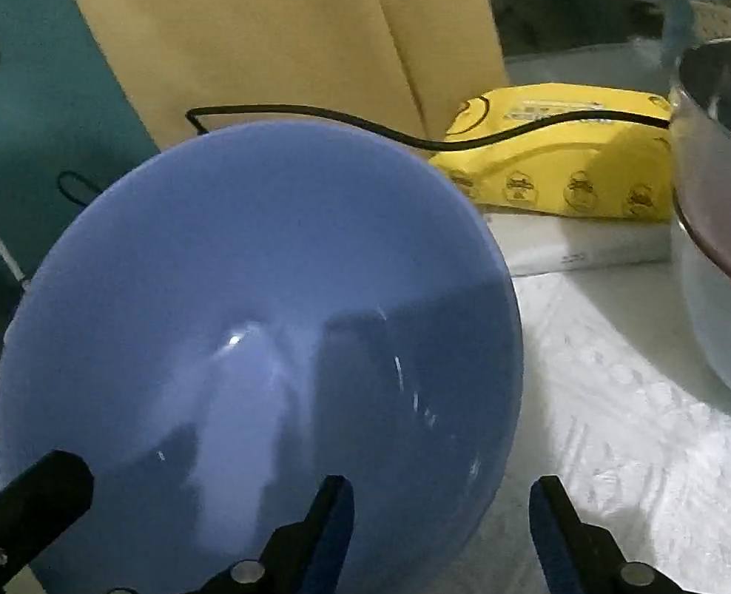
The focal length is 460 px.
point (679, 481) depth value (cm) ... 10.9
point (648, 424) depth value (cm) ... 12.9
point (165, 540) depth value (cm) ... 13.9
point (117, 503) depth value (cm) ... 14.1
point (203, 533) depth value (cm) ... 14.6
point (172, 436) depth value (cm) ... 17.2
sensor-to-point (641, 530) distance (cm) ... 10.4
